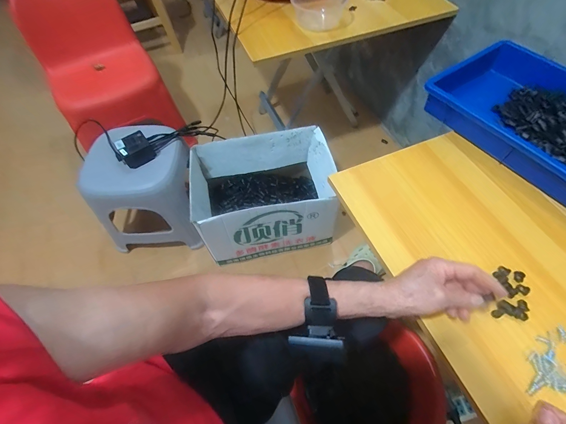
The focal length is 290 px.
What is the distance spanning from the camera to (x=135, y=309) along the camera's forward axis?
24.6cm

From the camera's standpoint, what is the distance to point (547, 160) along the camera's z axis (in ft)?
1.48

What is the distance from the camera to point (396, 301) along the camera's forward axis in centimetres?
32.3

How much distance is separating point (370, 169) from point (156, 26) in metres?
1.58

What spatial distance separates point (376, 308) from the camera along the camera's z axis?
1.083 ft

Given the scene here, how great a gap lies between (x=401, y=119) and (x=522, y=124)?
0.71m

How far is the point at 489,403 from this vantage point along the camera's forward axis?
32.7 cm

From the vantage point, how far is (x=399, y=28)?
790 millimetres

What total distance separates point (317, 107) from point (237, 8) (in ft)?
2.30

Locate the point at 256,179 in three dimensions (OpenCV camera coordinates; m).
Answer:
(-0.092, -0.111, 0.992)

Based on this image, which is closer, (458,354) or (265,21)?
(458,354)

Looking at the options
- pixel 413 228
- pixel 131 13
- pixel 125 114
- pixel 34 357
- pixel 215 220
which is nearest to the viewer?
pixel 34 357

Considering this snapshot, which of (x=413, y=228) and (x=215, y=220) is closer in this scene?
(x=413, y=228)

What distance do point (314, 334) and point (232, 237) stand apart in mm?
513

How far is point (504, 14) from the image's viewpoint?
0.68m

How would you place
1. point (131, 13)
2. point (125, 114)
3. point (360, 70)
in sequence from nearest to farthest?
point (125, 114) < point (360, 70) < point (131, 13)

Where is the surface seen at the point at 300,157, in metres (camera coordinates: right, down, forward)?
(0.059, -0.181, 0.960)

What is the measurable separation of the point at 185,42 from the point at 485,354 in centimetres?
221.0

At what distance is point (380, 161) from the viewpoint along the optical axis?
508mm

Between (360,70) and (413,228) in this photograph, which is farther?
(360,70)

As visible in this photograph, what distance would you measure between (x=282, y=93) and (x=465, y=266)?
126.2 cm

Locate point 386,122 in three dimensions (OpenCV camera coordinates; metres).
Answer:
(0.448, -0.387, 1.251)

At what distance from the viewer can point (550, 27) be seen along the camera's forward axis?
24.69 inches
